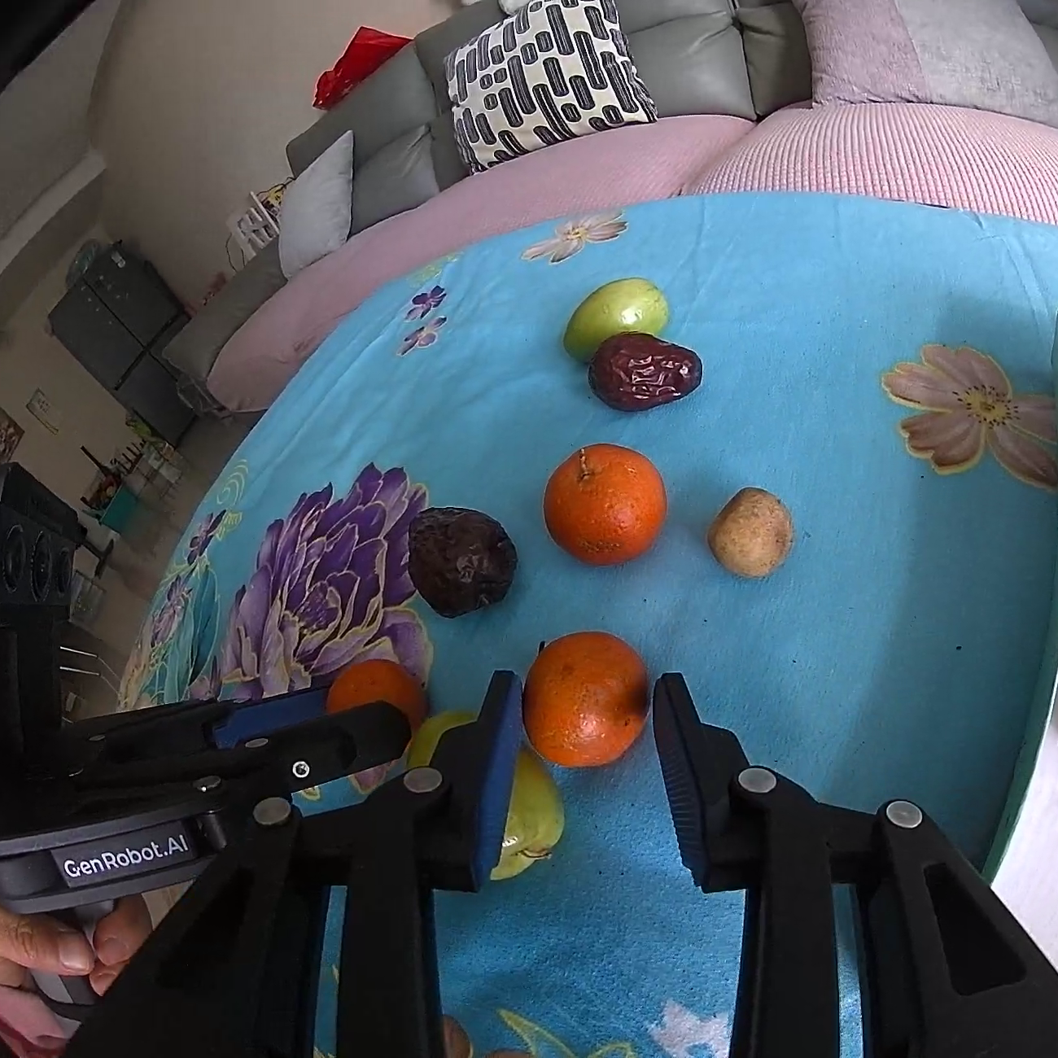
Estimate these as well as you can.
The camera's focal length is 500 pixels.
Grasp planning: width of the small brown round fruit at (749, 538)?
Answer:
2.2 cm
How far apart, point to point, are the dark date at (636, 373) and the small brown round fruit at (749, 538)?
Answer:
8.9 cm
